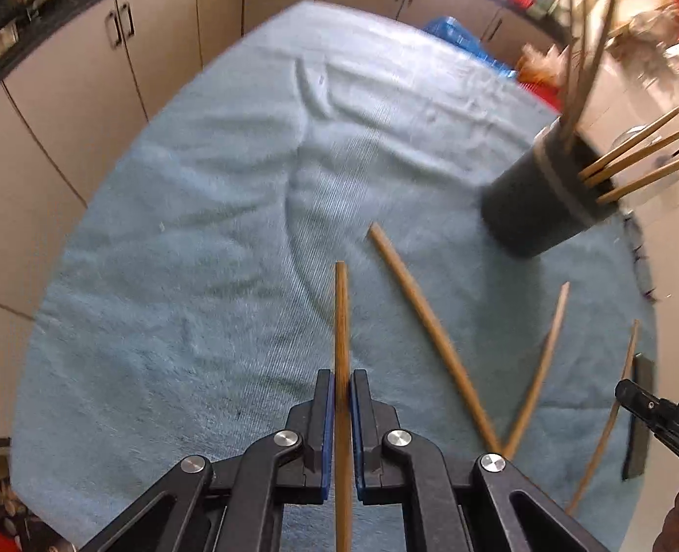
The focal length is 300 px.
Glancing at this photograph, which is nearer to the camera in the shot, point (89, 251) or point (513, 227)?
point (89, 251)

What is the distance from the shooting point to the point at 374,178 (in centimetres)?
22.0

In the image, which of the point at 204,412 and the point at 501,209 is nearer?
the point at 204,412

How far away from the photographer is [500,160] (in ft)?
0.89

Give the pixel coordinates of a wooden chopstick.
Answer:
(340,317)

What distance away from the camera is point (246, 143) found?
0.685ft

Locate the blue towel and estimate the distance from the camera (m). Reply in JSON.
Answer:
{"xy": [188, 317], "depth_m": 0.157}

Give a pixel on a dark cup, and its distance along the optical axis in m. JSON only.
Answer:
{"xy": [535, 209], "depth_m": 0.182}

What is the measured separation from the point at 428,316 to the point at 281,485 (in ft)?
0.48

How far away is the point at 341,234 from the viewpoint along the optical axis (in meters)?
0.20

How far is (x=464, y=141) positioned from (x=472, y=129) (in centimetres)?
3.2

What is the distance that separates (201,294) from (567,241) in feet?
1.13

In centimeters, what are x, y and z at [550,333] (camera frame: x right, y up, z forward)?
(18.1, -4.5, 20.8)

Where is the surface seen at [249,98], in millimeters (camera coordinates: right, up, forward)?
(-80, 161, 228)

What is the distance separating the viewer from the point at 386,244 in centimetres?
19.7

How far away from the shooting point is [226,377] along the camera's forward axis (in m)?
0.15

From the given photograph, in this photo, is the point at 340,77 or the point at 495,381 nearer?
the point at 495,381

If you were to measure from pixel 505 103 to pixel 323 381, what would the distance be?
0.44 metres

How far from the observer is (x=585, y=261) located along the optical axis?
0.26 meters

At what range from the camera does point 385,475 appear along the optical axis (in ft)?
0.20
